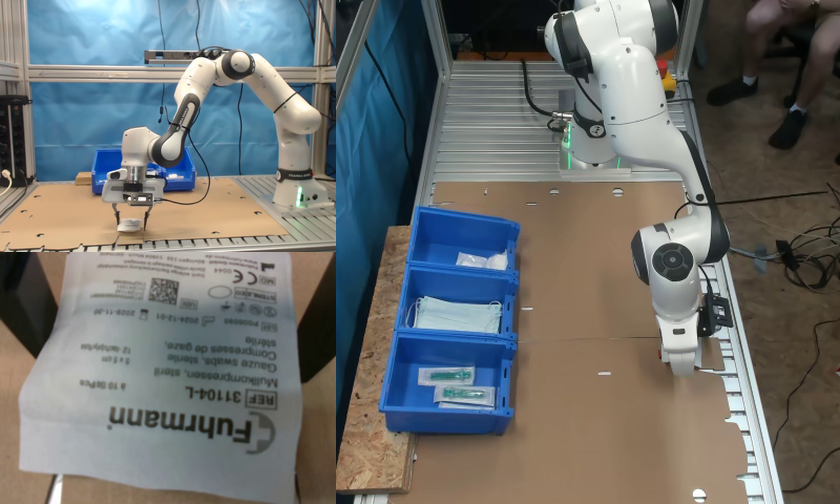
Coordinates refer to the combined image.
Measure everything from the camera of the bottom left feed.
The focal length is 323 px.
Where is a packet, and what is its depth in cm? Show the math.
Pixel: (163, 372)
Opposite edges: (40, 354), (299, 379)
Span in pixels = sqrt((299 - 40)^2 + (379 - 354)^2) = 260 px
Physical span ≈ 6.6 cm
Depth = focal length * physical span / span in pixels = 323 * 6.6 / 260 = 8.2 cm
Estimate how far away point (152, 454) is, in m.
0.078
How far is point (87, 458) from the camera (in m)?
0.081
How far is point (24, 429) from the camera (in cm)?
8.3
